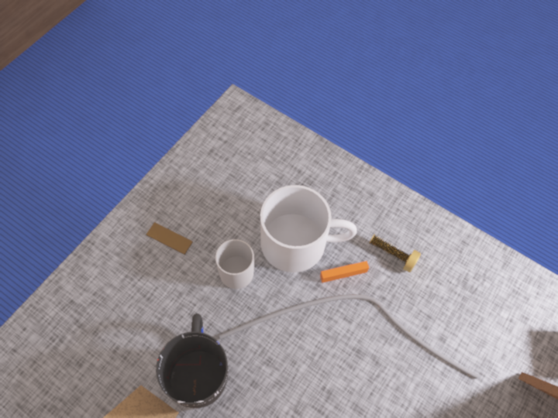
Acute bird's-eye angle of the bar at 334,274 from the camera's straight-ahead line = 73 deg
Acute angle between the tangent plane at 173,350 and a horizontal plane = 86 deg
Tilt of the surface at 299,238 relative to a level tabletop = 0 deg
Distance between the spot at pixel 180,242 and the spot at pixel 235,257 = 0.079 m
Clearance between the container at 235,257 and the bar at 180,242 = 0.052 m
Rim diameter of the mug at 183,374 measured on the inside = 0.076 m
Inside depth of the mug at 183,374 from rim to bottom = 0.069 m
